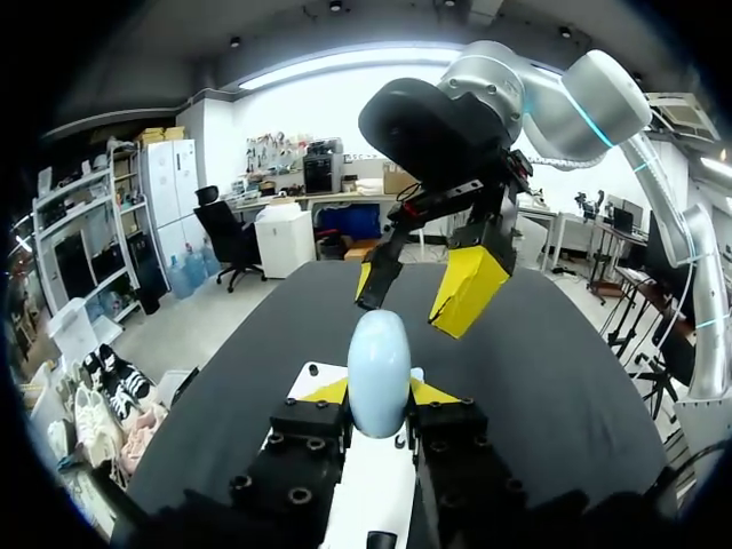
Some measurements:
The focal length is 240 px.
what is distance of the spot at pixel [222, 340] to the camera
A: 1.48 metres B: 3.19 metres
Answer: A
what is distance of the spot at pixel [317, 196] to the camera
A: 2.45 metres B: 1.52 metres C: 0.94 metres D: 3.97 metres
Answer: A
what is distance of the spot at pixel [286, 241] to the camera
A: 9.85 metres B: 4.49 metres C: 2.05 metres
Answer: C
